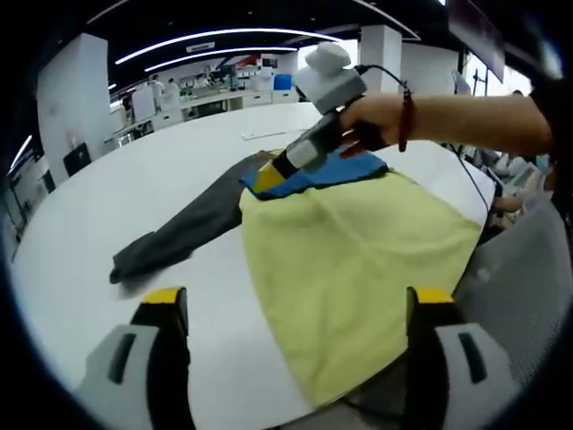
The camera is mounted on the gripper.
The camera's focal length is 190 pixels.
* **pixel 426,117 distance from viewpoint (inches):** 5.2
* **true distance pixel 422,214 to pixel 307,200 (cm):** 19.8
